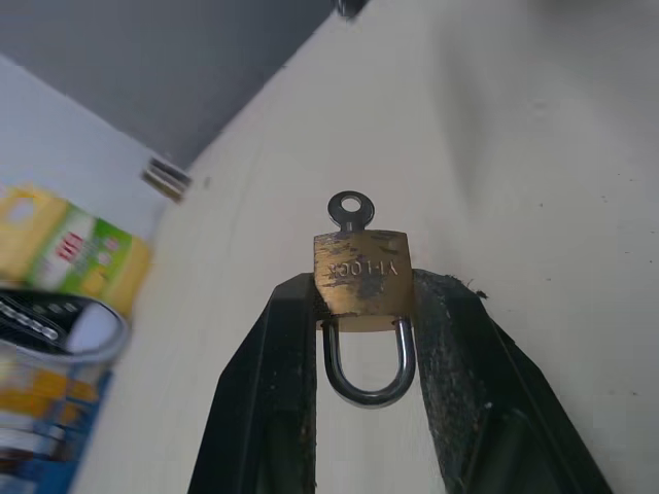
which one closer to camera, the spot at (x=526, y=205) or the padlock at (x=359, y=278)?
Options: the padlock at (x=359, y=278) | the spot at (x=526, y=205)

the padlock at (x=359, y=278)

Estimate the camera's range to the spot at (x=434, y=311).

3 inches

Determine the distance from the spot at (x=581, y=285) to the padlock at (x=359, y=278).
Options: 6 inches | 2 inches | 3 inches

3 inches

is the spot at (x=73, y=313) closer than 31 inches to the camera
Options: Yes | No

Yes

